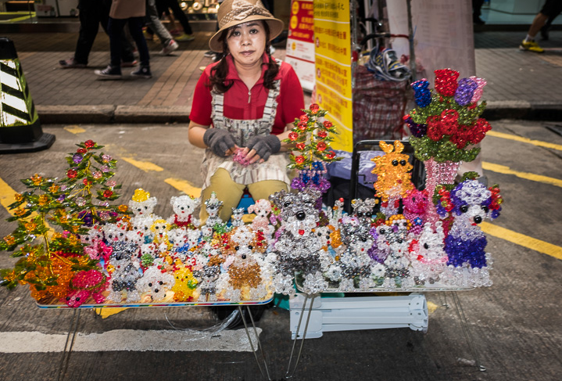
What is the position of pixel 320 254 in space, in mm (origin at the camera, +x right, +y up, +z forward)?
(169, -272, 2122)

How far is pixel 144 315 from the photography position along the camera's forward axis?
2872mm

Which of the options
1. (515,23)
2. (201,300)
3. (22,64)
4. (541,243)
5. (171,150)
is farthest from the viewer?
(515,23)

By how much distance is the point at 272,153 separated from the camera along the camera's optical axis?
2852mm

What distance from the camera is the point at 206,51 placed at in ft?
30.2

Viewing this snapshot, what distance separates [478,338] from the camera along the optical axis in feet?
8.85

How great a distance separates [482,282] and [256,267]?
96cm

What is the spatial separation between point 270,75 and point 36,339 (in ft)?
6.32

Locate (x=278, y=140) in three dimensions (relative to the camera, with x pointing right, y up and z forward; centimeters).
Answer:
(-1, 28, 279)

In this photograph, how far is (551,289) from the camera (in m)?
3.10

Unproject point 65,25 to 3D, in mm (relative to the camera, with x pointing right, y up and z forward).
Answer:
(-4872, 3724, 11071)

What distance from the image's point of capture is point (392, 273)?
2167 millimetres

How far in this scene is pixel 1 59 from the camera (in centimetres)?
480

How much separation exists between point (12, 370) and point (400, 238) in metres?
1.99

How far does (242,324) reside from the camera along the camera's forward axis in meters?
2.82

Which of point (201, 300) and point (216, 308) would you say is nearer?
point (201, 300)

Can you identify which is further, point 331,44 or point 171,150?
point 171,150

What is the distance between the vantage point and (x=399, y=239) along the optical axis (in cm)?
221

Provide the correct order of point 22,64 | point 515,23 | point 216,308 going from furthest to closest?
1. point 515,23
2. point 22,64
3. point 216,308

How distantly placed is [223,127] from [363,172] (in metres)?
0.94

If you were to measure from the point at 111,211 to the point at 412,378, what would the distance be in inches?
65.8

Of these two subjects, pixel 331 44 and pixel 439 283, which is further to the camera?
pixel 331 44

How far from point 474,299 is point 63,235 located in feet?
7.63
